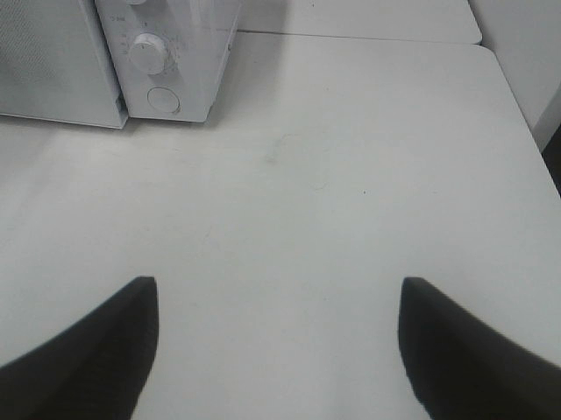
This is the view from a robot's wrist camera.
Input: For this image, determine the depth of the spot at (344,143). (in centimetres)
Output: Somewhere near 52.8 centimetres.
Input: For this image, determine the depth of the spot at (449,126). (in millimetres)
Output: The depth is 554 millimetres.
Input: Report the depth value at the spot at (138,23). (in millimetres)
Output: About 434 millimetres from the camera.
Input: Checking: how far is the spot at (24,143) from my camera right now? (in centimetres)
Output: It's roughly 51.8 centimetres from the lens.
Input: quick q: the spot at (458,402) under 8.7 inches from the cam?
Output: Yep.
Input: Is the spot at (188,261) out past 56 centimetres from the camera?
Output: Nope.
